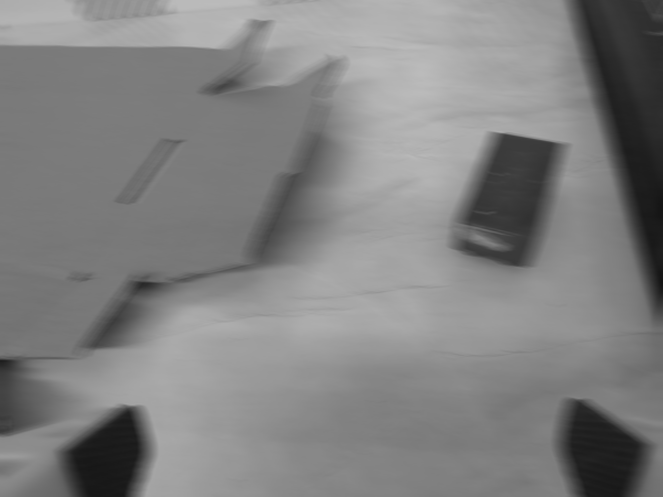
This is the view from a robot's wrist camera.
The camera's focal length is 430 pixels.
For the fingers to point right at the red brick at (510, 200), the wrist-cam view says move up.
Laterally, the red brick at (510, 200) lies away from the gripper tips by 68 mm right.
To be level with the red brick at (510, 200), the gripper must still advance 110 mm.
